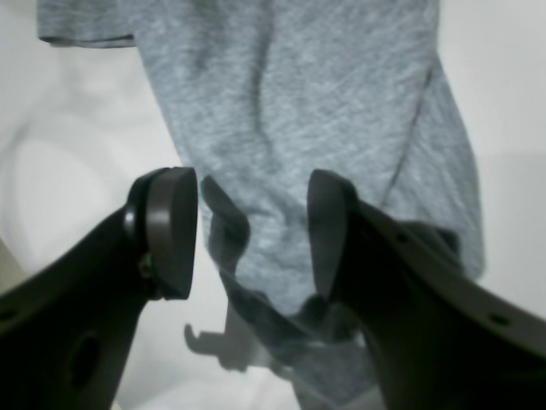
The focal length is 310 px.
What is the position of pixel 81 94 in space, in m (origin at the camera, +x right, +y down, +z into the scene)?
(-0.118, -0.068, 0.183)

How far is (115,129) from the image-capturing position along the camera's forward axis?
0.582 ft

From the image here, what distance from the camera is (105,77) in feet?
0.588

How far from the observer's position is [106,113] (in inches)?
7.05

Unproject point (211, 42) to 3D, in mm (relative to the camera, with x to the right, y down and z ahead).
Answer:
(-32, -84, 158)

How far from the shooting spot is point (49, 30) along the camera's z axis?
17.8 centimetres

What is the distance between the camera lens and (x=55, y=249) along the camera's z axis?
0.188 metres

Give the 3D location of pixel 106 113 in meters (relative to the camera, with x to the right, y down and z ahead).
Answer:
(-0.100, -0.055, 0.179)

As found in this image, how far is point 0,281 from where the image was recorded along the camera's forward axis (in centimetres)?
114.5

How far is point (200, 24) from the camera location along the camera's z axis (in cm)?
15.8

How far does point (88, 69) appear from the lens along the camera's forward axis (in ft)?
0.596

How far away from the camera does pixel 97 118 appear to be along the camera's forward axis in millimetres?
180
